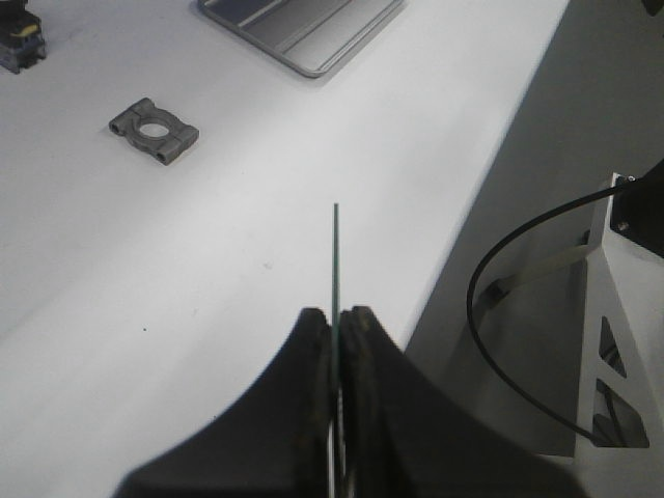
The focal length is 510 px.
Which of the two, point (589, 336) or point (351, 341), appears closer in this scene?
point (351, 341)

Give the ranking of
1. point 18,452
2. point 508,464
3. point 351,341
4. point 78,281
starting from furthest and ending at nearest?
point 78,281 > point 18,452 > point 351,341 > point 508,464

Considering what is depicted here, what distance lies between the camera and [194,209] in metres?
0.365

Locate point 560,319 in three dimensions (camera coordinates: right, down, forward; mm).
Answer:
(637, 260, 1433)

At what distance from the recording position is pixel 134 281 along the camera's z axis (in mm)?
321

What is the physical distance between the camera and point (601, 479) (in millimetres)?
514

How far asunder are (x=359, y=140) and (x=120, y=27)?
0.233 m

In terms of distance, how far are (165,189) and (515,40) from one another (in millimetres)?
499

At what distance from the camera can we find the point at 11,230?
0.317 m

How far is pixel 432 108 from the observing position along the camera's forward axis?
0.518 meters

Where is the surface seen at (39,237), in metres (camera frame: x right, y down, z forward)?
(-0.183, 0.007, 0.320)

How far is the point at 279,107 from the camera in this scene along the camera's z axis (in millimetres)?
453

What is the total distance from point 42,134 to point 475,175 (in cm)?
35.8

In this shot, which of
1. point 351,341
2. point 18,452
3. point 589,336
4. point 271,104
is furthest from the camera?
point 589,336

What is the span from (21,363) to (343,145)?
0.287 m

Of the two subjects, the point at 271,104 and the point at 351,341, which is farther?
the point at 271,104

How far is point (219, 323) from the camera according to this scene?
0.321 m

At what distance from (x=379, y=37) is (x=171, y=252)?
35.7 cm

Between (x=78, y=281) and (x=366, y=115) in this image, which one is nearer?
(x=78, y=281)

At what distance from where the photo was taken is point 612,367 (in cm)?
49.8

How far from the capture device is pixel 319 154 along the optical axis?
43.4 cm

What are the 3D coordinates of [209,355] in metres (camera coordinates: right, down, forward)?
(-0.075, 0.078, 0.308)

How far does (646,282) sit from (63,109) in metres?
0.521
